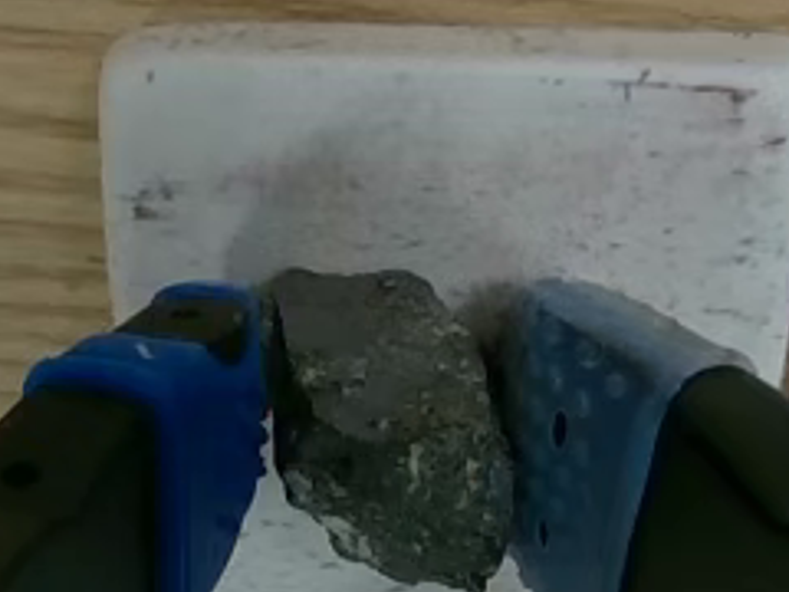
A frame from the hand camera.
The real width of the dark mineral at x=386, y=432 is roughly 0.021 metres.
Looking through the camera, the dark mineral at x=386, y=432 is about 0.120 metres away.
